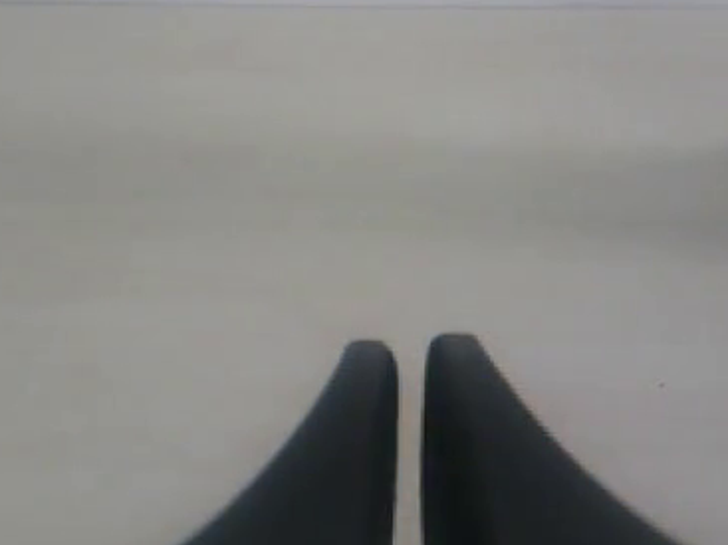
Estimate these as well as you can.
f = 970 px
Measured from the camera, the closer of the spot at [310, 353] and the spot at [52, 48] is the spot at [310, 353].
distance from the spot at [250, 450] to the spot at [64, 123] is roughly 264 mm
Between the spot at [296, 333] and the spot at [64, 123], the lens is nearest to the spot at [296, 333].
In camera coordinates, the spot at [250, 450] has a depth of 355 mm.
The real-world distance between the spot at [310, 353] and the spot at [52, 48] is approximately 329 mm.
